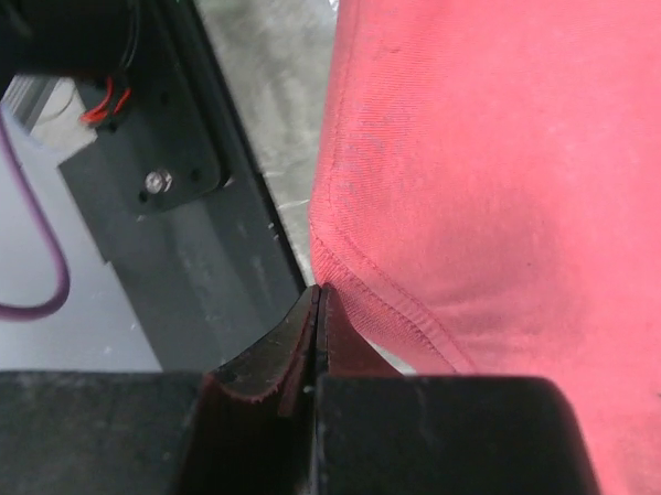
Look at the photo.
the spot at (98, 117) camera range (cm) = 22.9
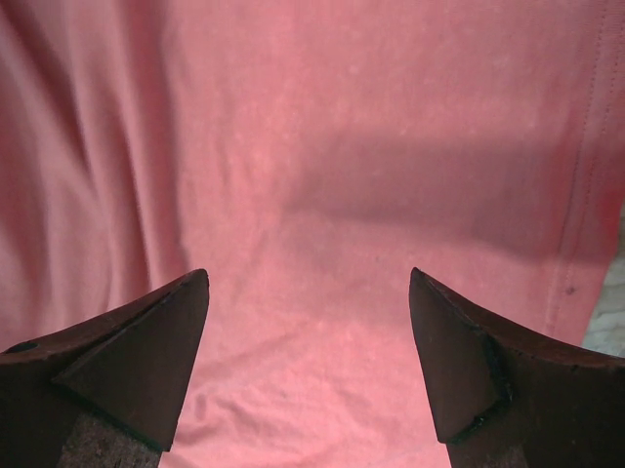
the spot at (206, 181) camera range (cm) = 19.0
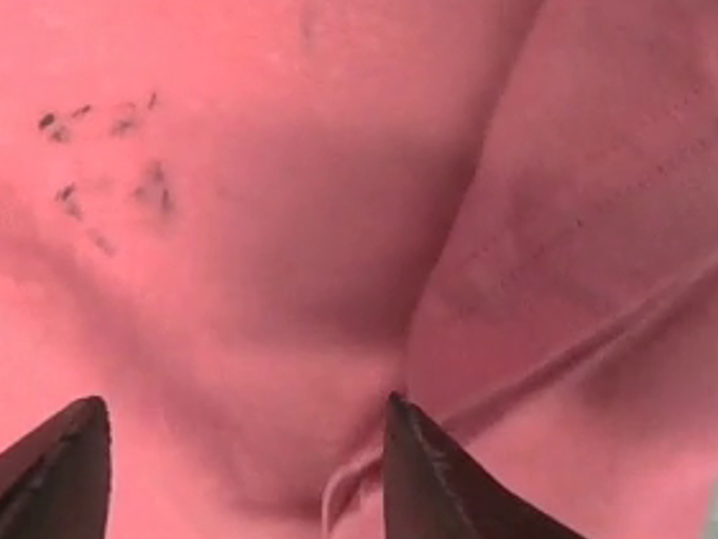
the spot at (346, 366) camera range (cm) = 19.5
